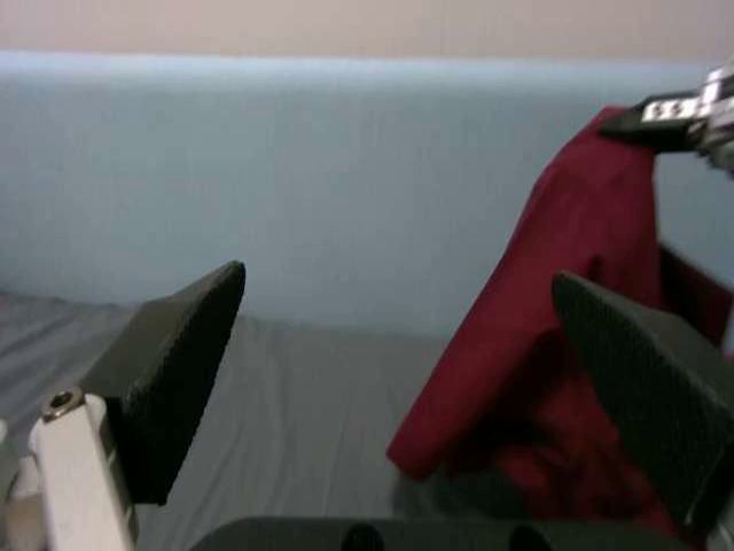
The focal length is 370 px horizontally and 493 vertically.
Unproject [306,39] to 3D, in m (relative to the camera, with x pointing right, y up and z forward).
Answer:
(-0.118, 0.370, 0.759)

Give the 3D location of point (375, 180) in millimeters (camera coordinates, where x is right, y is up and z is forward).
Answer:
(20, 135, 677)

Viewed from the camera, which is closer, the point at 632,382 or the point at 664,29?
the point at 632,382

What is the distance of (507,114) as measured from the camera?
0.626m

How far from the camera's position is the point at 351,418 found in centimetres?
51.0

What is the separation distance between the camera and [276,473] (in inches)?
17.03

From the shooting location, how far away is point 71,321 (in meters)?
0.670

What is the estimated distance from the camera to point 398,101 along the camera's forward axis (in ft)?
2.110

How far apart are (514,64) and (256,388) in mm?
591

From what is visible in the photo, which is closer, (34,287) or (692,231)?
(692,231)

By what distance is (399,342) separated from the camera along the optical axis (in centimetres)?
70.0

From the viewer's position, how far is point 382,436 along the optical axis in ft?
1.593

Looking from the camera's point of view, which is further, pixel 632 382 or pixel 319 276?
pixel 319 276

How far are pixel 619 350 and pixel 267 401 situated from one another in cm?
49.1

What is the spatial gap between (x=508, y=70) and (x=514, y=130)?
7.9 centimetres

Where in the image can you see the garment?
(538, 288)

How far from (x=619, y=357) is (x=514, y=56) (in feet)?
2.499

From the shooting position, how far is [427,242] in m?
0.691
